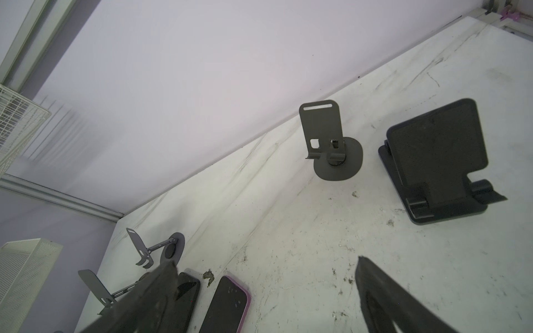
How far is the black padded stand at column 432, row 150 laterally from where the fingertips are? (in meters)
With respect to the gripper tips, the lateral displacement of the black padded stand at column 432, row 150 is 0.166m to the right.
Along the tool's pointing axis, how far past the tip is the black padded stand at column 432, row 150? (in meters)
Measured along the approach axis, the fingertips are short of the black padded stand at column 432, row 150 by 0.103m.
